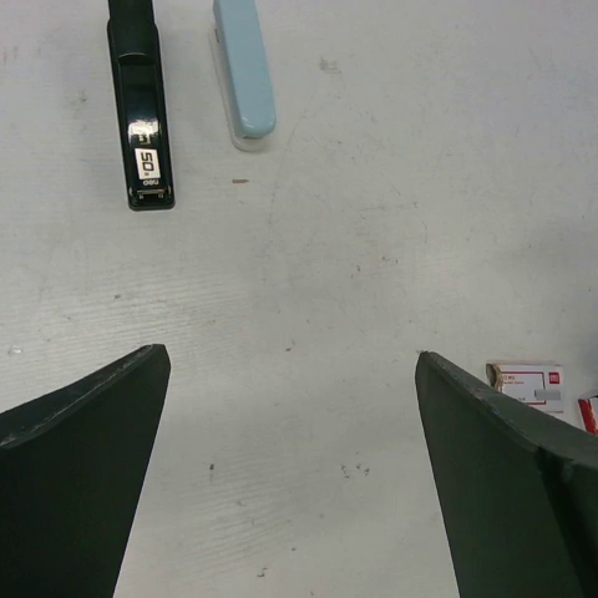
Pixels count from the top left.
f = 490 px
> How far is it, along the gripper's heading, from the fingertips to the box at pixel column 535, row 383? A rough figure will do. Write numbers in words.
five inches
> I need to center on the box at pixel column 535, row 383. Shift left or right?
right
